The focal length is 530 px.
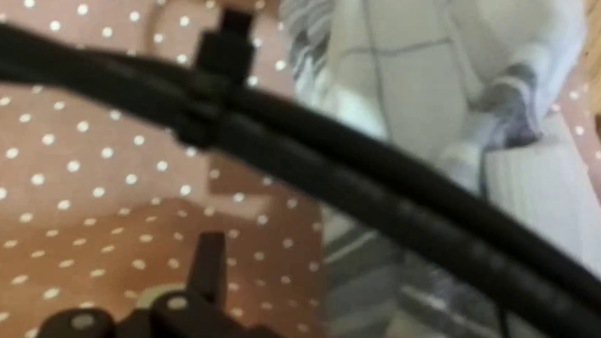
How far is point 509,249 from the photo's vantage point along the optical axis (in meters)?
0.091

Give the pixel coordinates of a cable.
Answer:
[370,194]

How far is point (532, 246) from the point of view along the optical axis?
0.091 metres

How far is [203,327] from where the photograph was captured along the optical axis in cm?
10.4

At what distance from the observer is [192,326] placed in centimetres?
10.4

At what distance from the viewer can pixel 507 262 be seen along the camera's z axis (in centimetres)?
9.0
